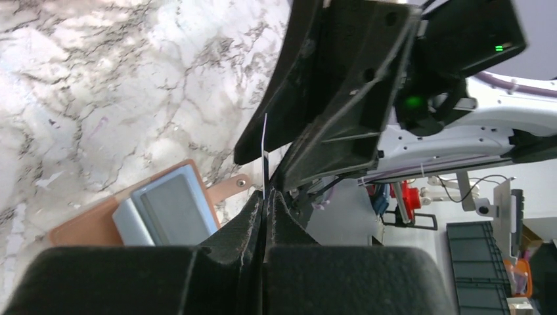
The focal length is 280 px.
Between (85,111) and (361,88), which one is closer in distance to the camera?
(361,88)

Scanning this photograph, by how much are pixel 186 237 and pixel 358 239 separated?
592 millimetres

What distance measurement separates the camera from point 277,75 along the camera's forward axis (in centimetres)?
19.0

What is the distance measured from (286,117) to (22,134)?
7.20 inches

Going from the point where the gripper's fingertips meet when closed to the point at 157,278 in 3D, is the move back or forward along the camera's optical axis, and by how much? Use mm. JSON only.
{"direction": "back", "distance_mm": 118}

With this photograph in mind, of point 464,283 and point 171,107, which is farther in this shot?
point 464,283

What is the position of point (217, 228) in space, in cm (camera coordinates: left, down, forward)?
(7.4, 7.9, 33.0)

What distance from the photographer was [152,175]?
277mm

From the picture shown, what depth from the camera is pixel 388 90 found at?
7.01 inches

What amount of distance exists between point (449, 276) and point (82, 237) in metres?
2.764

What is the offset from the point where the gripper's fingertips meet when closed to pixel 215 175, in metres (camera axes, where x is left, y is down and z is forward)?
(0.074, -0.001, 0.202)

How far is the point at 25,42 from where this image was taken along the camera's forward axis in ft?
0.678

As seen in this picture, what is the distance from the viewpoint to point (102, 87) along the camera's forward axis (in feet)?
0.817

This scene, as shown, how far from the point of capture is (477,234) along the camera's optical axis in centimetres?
245.8

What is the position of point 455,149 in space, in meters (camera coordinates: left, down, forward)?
(-0.267, -0.017, 0.433)

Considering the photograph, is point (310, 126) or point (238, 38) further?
point (238, 38)

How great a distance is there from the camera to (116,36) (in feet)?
0.884

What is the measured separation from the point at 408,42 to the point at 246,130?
0.110 meters

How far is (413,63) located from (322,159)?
0.138 meters

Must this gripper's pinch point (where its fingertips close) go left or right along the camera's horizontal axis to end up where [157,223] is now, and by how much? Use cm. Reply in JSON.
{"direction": "left", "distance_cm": 10.6}

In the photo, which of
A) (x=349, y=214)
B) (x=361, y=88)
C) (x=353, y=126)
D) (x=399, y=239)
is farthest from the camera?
(x=399, y=239)

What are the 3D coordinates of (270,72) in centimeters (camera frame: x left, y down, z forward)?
(2.0, -16.2, 52.2)

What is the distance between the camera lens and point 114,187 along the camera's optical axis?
243mm

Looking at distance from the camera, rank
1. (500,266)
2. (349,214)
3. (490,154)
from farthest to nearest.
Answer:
(500,266)
(349,214)
(490,154)

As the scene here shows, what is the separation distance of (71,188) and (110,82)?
10.1 centimetres

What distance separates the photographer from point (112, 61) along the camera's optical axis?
261 mm

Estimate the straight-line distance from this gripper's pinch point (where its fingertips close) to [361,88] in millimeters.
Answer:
81
